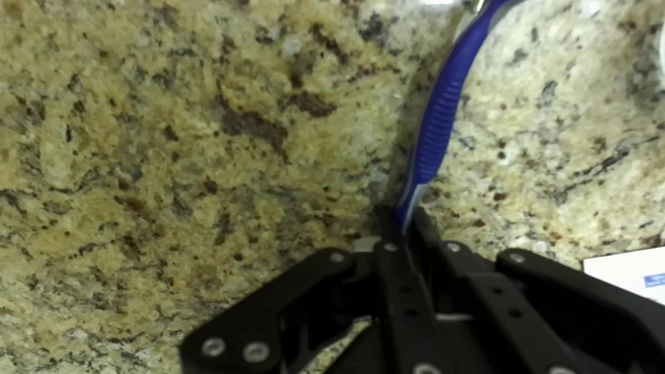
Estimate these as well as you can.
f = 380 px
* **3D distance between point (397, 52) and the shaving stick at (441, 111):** 3 cm
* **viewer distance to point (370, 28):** 14 cm
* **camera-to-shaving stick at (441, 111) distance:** 14 cm
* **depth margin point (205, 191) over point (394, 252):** 4 cm
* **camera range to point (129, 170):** 17 cm
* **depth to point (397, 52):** 15 cm
